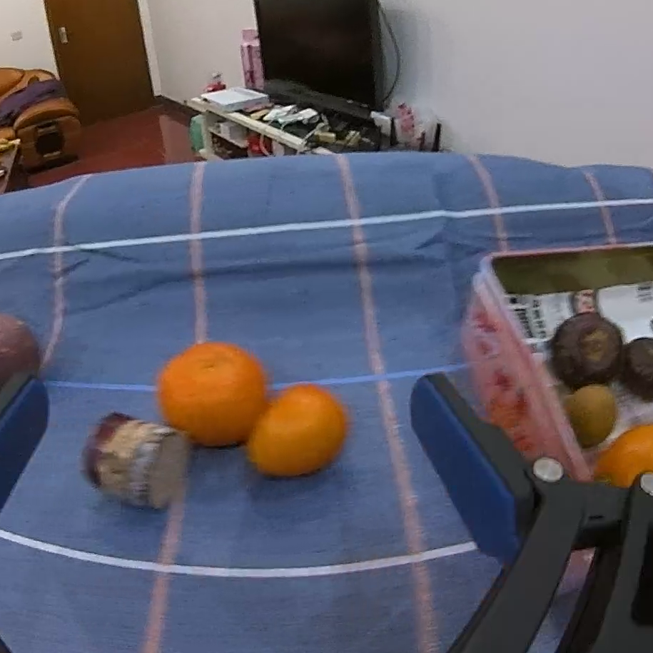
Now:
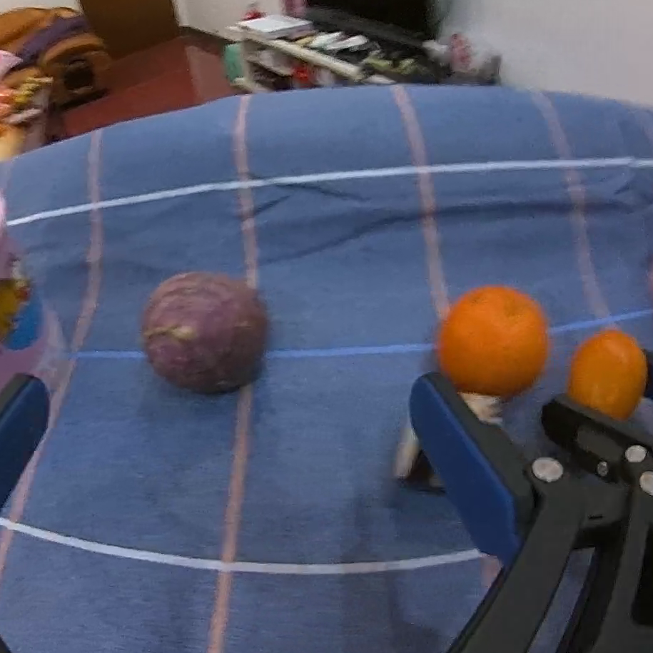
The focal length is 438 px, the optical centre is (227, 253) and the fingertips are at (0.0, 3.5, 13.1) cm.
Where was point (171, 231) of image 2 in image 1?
[7, 285]
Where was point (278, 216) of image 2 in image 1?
[79, 276]
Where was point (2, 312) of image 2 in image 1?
out of view
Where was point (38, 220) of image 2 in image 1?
out of view
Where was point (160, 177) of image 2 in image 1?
[6, 241]
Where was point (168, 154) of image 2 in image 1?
[13, 222]
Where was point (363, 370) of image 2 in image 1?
[106, 401]
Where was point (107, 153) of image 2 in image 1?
out of view
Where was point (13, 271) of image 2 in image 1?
out of view
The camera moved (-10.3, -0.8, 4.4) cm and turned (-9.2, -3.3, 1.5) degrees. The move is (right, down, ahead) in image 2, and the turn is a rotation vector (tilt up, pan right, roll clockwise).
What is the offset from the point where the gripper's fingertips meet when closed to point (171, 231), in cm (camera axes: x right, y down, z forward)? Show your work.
Same point in image 1: (7, 285)
Lens distortion: too large to triangulate
Estimated depth ≈ 23.4 cm
Right of the camera = (x − centre x) × depth ÷ focal length = (171 − 227) × 23.4 ÷ 438 = -3.0 cm
Down from the camera = (y − centre y) × depth ÷ focal length = (231 − 253) × 23.4 ÷ 438 = -1.2 cm
From the fingertips = (right, down, depth) − fingertips = (-3.0, -1.2, 23.4) − (0.0, 3.5, 13.1) = (-3.0, -4.7, 10.3) cm
Would closing now pinch that exact spot? no
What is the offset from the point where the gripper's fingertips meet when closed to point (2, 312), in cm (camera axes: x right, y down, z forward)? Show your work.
Same point in image 1: out of view, so can't triangulate
Estimated depth ≈ 16.1 cm
Right of the camera ≈ -9.2 cm
Down from the camera ≈ 2.4 cm
From the fingertips = (right, down, depth) − fingertips = (-9.2, 2.4, 16.1) − (0.0, 3.5, 13.1) = (-9.2, -1.1, 3.0) cm
Would closing now pinch that exact spot? no
